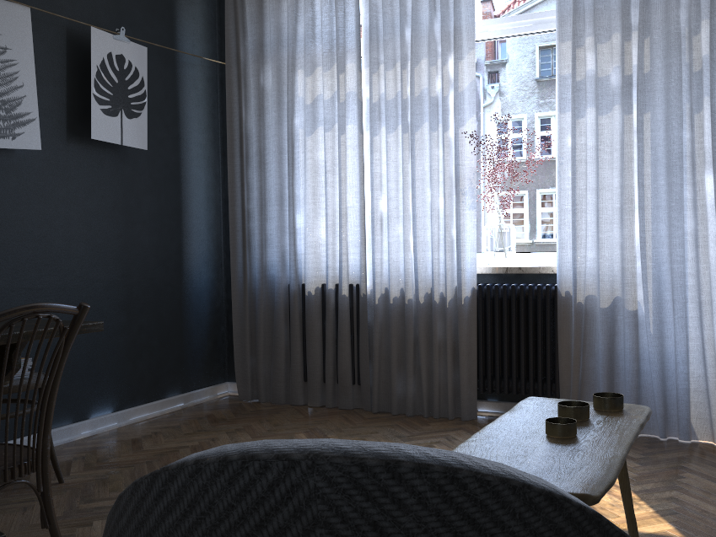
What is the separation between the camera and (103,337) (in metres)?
4.05

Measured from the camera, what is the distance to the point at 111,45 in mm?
3978

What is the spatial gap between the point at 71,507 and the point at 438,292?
2.12 m

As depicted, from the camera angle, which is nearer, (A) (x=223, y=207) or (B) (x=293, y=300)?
(B) (x=293, y=300)

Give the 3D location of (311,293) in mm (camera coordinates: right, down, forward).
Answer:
(-276, 151, 4469)

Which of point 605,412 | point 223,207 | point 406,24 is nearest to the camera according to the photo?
point 605,412

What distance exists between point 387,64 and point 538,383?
6.32ft

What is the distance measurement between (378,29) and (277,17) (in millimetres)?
688

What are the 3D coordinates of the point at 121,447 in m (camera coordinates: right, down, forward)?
(-1.15, 0.87, 3.66)

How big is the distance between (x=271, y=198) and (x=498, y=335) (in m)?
1.64

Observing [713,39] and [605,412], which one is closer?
[605,412]

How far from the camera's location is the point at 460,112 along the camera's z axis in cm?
399

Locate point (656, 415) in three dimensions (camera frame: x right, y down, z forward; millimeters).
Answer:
(1450, 713, 3569)

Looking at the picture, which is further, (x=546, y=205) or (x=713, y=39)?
(x=546, y=205)

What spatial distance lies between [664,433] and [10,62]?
3.50 meters

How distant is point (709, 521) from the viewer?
8.11ft

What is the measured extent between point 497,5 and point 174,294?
2552 mm

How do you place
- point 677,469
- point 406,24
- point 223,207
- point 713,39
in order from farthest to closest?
point 223,207, point 406,24, point 713,39, point 677,469

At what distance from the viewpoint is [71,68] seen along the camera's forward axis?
153 inches

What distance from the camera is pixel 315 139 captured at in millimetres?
4463

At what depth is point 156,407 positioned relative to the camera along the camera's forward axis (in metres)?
4.37

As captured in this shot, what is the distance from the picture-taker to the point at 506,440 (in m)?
1.49

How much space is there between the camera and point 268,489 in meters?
0.46
